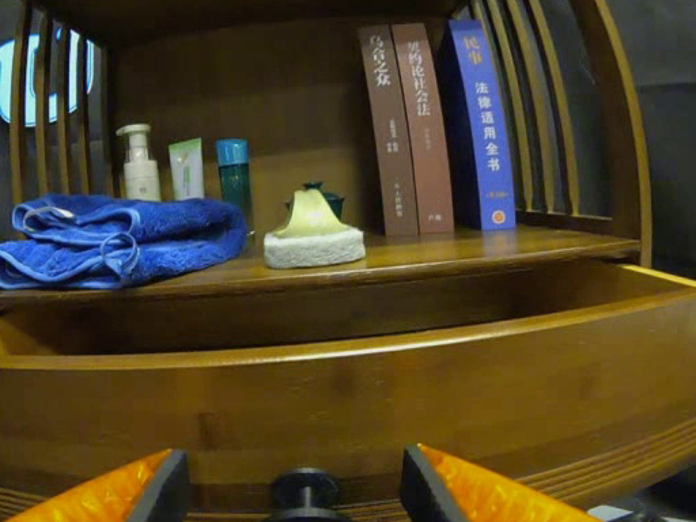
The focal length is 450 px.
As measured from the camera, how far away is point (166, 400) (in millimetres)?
147

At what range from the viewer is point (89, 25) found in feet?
1.429

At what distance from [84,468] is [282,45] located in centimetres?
62.4

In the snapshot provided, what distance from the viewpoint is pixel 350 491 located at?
156mm

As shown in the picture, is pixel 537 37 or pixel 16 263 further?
pixel 537 37

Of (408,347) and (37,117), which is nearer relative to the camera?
(408,347)

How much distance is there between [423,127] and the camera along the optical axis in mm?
443

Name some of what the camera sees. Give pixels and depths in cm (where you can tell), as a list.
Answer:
- desk (505,248)
- knob (306,517): 12.4 cm

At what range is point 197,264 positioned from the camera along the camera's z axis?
1.078ft

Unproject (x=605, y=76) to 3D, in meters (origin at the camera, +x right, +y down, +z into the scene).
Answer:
(0.208, -0.166, 0.280)

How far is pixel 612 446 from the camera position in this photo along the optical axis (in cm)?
16.8

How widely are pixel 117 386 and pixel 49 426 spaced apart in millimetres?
46

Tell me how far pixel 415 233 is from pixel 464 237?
65mm

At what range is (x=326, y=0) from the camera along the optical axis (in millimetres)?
509

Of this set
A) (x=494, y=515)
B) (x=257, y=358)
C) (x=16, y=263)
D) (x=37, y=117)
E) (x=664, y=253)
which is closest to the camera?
(x=494, y=515)

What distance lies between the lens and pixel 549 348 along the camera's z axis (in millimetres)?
159

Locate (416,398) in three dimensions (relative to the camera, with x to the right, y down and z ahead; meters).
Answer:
(0.026, 0.058, 0.155)

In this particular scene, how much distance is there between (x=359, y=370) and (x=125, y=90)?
24.21 inches
